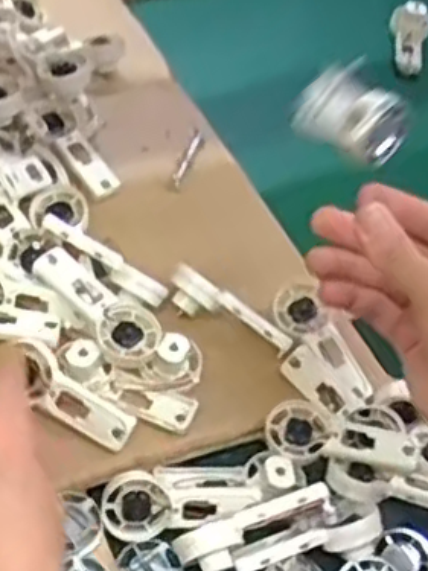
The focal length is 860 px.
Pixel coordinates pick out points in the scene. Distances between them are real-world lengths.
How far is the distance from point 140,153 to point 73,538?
0.347 meters

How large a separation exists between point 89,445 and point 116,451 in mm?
17

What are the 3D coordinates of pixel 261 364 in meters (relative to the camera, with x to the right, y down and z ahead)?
(0.032, 0.054, 0.578)

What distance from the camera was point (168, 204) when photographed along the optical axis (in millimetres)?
691

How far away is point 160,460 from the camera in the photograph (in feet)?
1.738

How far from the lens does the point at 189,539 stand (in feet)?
1.575

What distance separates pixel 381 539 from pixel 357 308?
140 mm

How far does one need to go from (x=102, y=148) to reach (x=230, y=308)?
0.217 metres

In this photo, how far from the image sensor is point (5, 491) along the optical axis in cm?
37.0

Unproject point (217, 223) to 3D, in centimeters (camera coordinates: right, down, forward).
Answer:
(0.2, -4.8, 68.3)

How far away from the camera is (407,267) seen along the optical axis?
446 millimetres

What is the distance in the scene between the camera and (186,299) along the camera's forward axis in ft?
1.906

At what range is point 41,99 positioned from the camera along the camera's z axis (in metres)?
0.692

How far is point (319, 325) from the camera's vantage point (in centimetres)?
58.1

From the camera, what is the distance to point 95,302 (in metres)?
0.544

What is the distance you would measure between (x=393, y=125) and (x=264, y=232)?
0.540ft

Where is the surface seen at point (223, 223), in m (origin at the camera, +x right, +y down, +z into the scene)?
(0.007, -0.047, 0.682)

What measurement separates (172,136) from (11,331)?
268mm
